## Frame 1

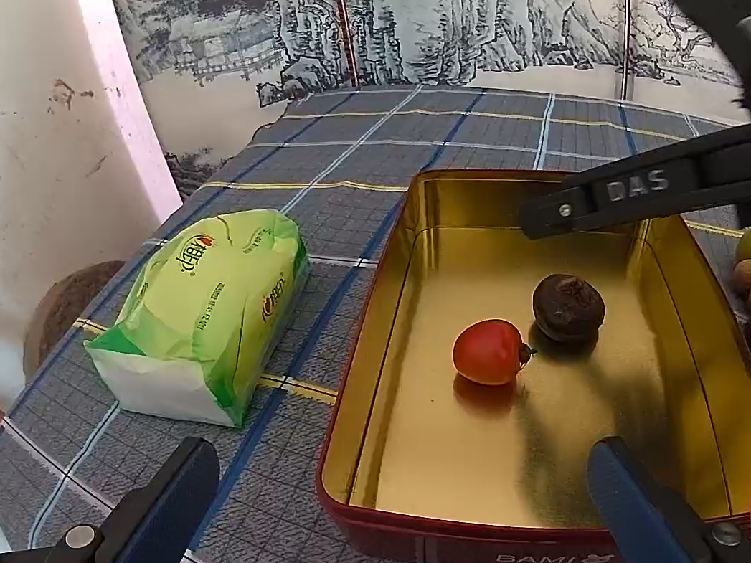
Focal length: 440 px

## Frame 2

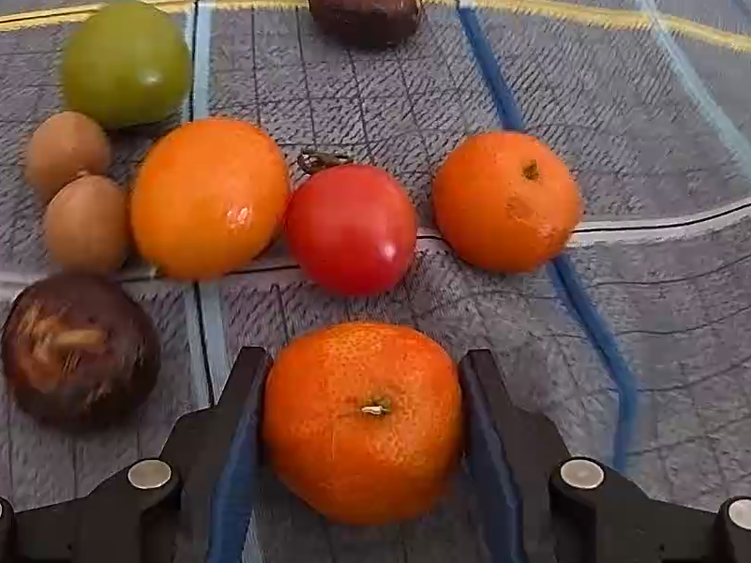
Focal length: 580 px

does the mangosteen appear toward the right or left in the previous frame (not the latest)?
right
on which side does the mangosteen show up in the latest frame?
left
